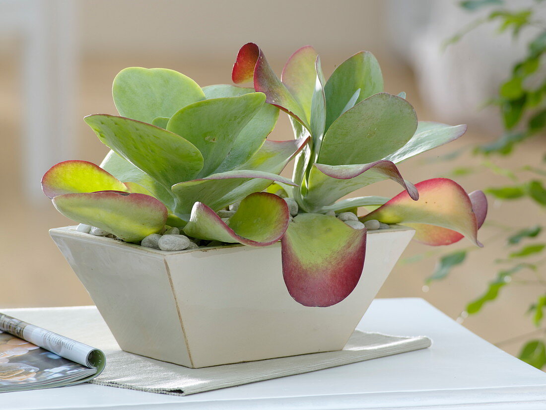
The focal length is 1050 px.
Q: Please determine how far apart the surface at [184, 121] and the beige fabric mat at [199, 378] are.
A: ~0.193 meters
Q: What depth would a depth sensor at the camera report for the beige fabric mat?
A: ~0.790 meters
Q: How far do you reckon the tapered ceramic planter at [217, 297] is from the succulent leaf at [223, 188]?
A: ~0.083 meters
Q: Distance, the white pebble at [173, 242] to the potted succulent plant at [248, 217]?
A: ~0.061 meters
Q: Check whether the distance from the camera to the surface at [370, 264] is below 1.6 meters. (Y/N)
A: Y
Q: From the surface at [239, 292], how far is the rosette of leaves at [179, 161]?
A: ~0.112 meters
